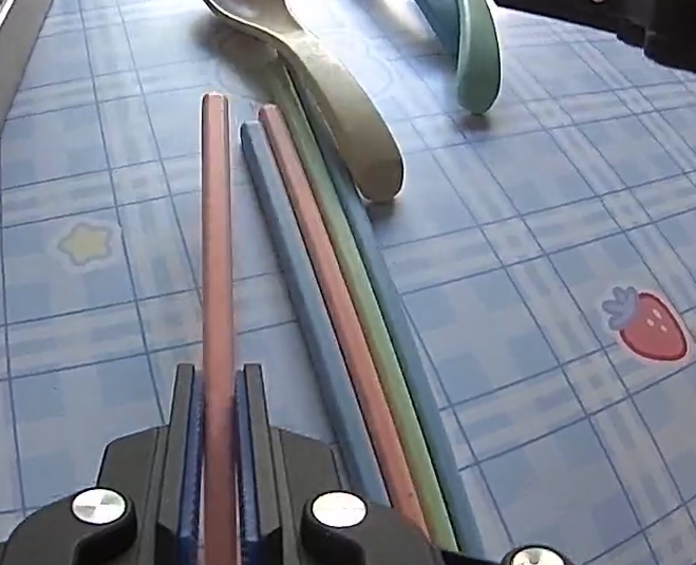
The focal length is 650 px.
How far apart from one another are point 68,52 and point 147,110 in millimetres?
51

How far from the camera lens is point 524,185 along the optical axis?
0.21 meters

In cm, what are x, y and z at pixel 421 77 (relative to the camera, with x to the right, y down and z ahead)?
(3.0, -7.6, 23.8)

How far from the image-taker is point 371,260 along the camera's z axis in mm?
178

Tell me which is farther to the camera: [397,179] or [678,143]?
[678,143]

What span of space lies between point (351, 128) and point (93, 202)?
0.261 feet

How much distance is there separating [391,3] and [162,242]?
16.4cm

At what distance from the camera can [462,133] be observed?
0.22 metres

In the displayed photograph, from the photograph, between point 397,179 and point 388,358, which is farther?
point 397,179

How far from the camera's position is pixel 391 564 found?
0.234ft

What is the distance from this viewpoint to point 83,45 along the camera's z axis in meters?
0.22

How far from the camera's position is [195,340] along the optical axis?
15.8 centimetres

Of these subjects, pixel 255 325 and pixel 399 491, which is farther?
pixel 255 325

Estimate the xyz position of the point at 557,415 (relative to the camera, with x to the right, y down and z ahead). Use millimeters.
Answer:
(55, 35, 161)

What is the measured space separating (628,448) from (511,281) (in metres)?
0.06

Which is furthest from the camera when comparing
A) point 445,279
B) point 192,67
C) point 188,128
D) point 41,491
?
point 192,67

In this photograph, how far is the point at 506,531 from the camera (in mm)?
141

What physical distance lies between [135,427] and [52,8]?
7.61 inches

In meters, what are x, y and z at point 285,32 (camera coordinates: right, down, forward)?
(-0.020, -0.088, 0.216)

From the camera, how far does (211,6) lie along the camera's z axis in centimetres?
23.0

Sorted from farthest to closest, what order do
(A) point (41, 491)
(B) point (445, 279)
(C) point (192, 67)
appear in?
(C) point (192, 67) > (B) point (445, 279) > (A) point (41, 491)

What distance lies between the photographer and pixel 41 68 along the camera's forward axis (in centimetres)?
21.3
